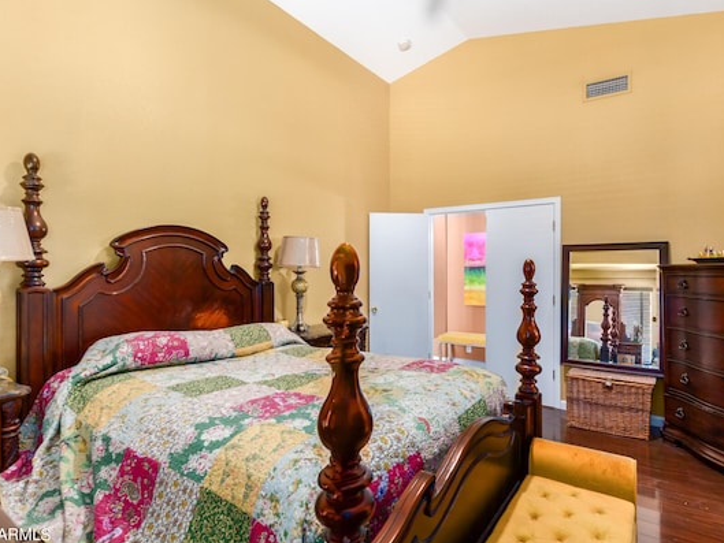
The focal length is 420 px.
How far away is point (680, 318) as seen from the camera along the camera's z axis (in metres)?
2.91

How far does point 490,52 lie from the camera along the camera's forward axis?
13.9ft

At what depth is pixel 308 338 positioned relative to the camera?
11.2ft

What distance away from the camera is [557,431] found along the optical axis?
131 inches

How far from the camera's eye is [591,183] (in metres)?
3.66

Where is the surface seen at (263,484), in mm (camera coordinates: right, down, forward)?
(-260, 570, 1161)

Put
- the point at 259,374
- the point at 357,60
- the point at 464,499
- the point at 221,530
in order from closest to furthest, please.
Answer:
the point at 221,530 < the point at 464,499 < the point at 259,374 < the point at 357,60

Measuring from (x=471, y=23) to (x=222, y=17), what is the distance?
2278 millimetres

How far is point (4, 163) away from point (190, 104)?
1159mm

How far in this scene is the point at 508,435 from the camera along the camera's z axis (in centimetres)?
183

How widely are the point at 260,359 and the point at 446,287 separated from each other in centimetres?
377

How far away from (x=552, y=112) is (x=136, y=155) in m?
3.48

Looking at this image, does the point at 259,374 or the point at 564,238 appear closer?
the point at 259,374

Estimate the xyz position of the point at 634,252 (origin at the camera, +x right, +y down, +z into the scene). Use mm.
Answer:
(2301, -162, 3421)

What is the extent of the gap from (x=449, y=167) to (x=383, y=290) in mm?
1503

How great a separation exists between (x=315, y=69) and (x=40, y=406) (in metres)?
3.29

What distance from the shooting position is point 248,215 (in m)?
3.42

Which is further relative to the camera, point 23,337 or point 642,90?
point 642,90

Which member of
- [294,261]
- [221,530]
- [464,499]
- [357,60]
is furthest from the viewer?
[357,60]

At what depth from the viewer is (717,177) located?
309cm

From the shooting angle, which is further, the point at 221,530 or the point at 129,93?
the point at 129,93

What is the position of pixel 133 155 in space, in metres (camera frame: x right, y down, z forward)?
(-1.42, -0.73, 2.77)

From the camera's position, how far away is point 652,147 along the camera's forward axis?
3370 millimetres
